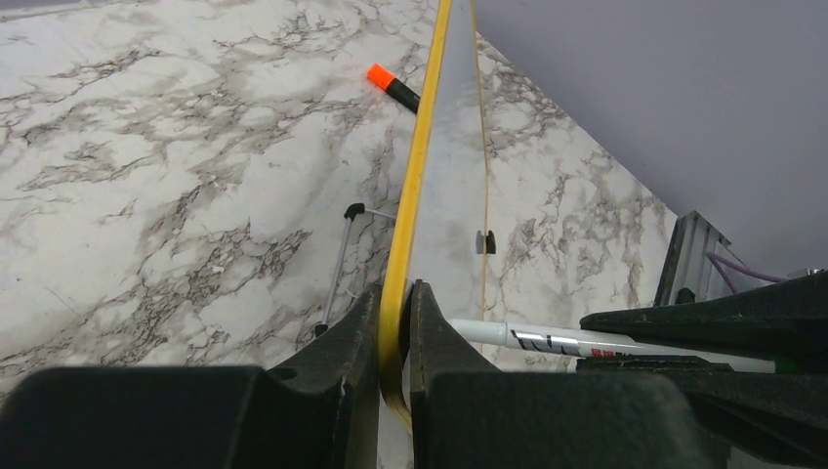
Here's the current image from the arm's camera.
The horizontal offset in the image from the tool tip to the marker at column 573, row 342 is 64 mm to the right.
